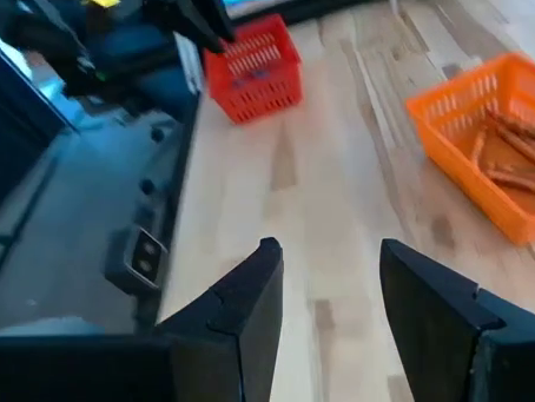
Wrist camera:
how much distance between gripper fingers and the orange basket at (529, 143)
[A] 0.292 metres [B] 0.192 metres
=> A
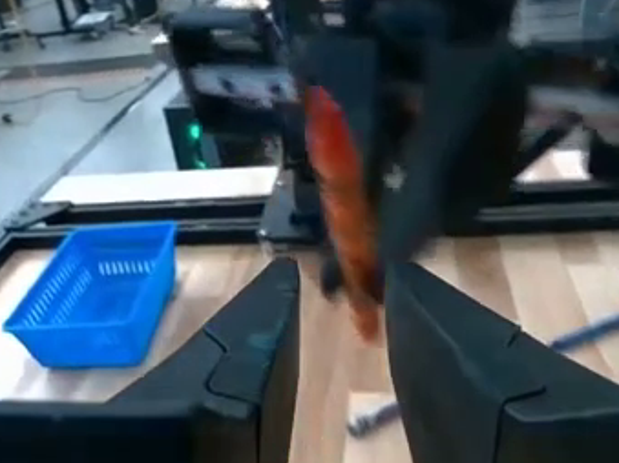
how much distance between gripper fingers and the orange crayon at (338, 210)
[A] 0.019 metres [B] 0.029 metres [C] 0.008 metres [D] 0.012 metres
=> B
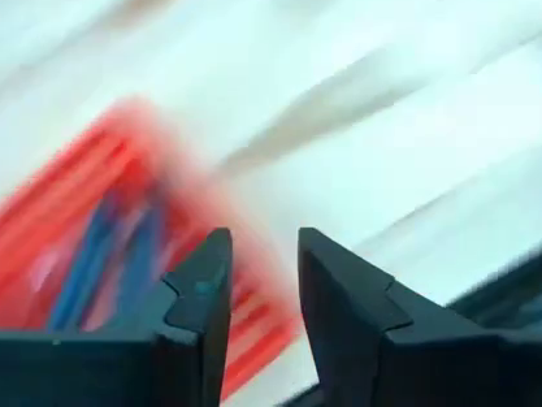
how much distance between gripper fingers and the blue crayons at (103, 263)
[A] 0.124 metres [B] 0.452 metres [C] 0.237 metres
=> A
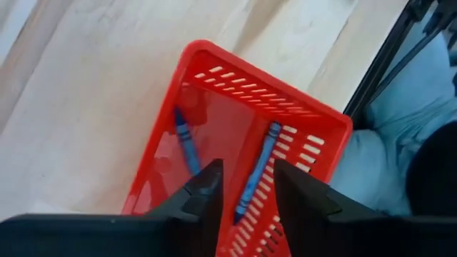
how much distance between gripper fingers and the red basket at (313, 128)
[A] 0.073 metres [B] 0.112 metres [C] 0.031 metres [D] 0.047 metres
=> A
